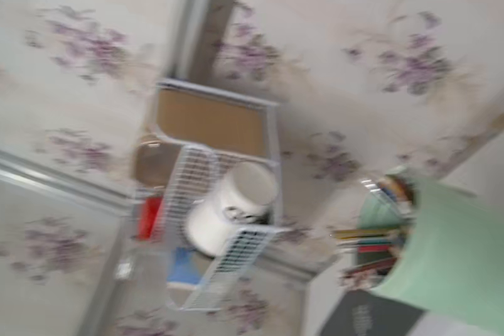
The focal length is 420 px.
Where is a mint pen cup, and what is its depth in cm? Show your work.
Position in the image: (476, 270)
Edges: (455, 318), (493, 212)
Apparent size = √((493 - 455)² + (318 - 212)²) = 113 px
Real size ≈ 9.3 cm
Depth = focal length × real size / apparent size = 420 × 9.3 / 113 = 34.6 cm
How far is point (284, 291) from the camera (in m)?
0.943
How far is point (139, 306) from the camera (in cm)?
79.6
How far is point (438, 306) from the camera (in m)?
0.363
